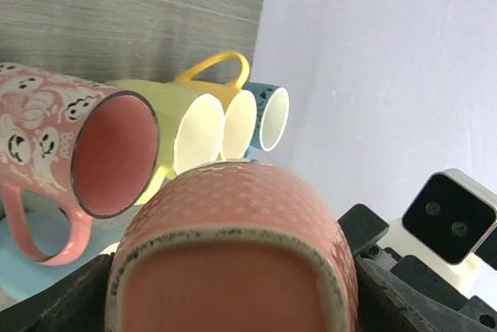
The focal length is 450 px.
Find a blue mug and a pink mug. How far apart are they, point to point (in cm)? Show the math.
Blue mug: at (270, 94), depth ≈ 53.9 cm
Pink mug: at (54, 131), depth ≈ 26.6 cm
Offset in the image plane ≈ 17.4 cm
Depth offset = 53.9 − 26.6 = 27.3 cm
Total distance = √(offset in the image plane² + depth offset²) = √(17.4² + 27.3²) = 32.4 cm
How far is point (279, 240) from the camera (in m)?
0.10
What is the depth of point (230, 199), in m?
0.11
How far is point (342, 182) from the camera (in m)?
0.71
